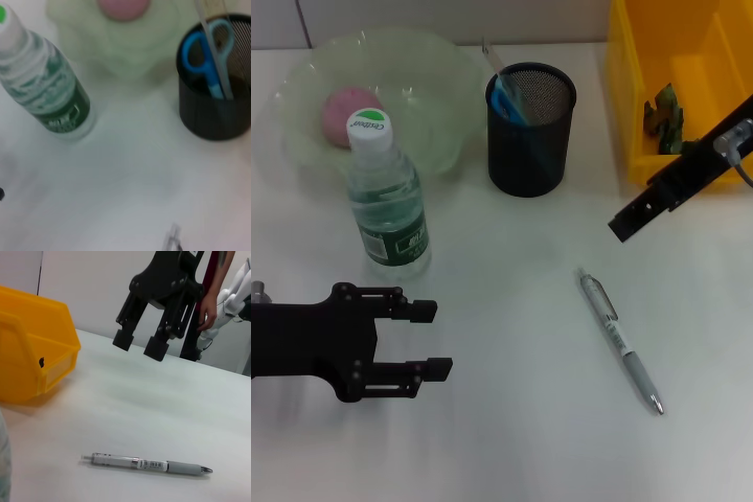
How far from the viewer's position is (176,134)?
0.345 m

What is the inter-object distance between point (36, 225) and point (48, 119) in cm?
11.6

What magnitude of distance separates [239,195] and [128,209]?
0.109 meters

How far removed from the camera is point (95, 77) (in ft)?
1.286

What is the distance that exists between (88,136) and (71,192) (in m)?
0.066

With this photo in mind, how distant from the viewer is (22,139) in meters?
0.375

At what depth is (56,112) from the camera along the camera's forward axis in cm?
29.4

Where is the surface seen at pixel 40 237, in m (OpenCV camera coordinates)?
(-0.087, 0.116, 0.327)

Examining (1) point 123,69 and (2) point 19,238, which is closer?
(2) point 19,238

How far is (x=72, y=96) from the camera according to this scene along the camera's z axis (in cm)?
29.5

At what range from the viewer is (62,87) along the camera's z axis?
27.9cm

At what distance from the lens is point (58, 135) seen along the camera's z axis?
34.0 centimetres

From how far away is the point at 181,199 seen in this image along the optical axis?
31.8 centimetres

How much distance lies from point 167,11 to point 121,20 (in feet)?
0.193

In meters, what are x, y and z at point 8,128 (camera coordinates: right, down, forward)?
(-0.144, 0.004, 0.384)

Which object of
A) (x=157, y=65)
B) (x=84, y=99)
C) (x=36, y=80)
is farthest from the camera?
(x=157, y=65)

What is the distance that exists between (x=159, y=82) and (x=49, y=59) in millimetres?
153

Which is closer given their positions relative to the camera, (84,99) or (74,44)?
(84,99)

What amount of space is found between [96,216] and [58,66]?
15.7 cm

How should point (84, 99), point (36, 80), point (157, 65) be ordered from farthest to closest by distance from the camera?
point (157, 65) > point (84, 99) > point (36, 80)

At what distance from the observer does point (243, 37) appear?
287 millimetres

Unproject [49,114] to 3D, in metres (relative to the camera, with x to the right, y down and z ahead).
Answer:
(-0.071, -0.010, 0.295)
